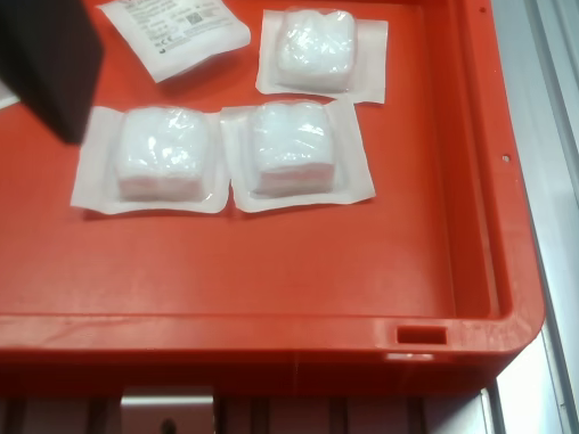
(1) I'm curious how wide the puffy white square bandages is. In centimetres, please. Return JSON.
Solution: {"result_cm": 4.6}
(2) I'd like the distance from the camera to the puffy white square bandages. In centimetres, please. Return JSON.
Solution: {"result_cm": 39.7}
